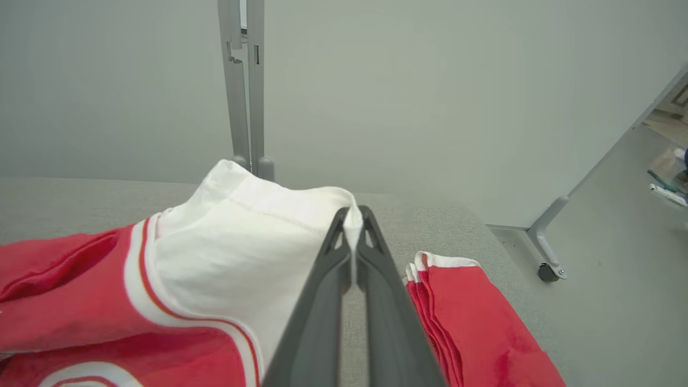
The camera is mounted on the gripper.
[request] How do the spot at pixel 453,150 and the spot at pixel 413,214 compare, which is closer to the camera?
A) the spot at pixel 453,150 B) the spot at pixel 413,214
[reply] B) the spot at pixel 413,214
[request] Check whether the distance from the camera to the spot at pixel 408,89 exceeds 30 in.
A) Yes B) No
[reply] B) No
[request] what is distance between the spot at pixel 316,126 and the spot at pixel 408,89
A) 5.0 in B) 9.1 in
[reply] B) 9.1 in
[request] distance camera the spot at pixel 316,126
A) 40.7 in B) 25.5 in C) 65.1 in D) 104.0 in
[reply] B) 25.5 in
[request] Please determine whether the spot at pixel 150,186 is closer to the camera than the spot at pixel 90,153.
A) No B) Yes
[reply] B) Yes
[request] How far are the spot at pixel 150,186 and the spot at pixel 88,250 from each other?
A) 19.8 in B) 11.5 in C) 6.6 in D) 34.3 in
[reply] B) 11.5 in
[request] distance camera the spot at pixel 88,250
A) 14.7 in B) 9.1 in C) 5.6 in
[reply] C) 5.6 in
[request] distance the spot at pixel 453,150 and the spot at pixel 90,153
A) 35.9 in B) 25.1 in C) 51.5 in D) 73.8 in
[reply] A) 35.9 in
